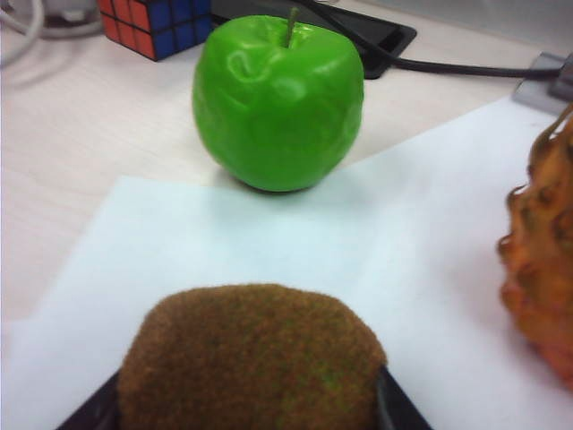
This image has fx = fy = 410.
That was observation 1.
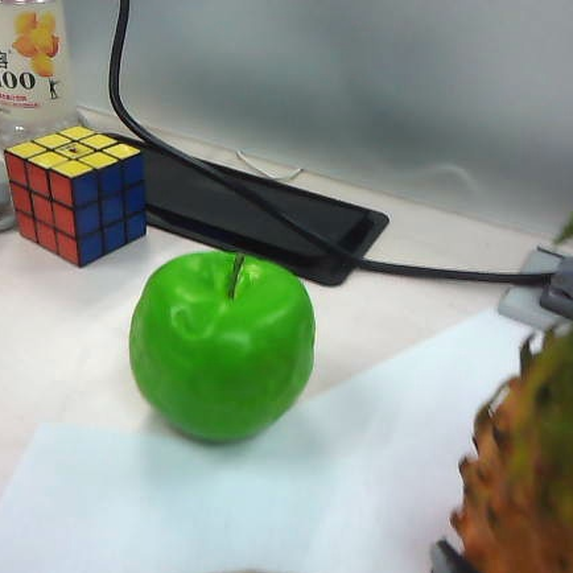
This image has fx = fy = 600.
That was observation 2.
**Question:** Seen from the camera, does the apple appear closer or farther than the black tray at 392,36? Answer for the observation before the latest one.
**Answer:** Closer.

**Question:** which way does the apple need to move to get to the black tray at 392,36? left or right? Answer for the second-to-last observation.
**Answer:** Right.

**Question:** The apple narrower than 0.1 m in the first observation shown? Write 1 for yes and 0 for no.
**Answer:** 1

